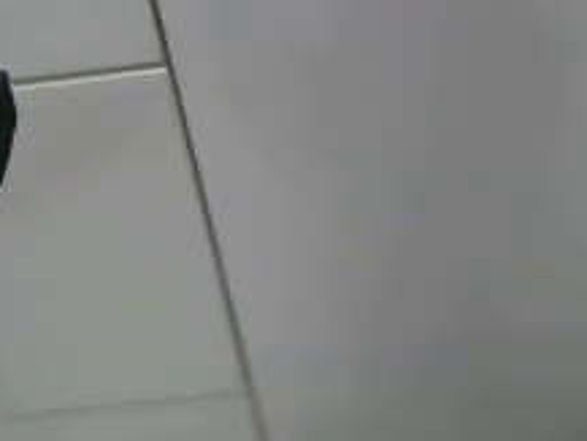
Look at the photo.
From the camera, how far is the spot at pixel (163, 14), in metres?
0.295 m
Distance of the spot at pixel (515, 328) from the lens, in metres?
0.429 m
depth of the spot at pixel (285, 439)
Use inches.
19.5 in
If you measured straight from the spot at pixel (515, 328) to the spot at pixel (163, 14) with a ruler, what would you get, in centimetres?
23.4 cm
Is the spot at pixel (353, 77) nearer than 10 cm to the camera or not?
no
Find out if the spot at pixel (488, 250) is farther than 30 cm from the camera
yes
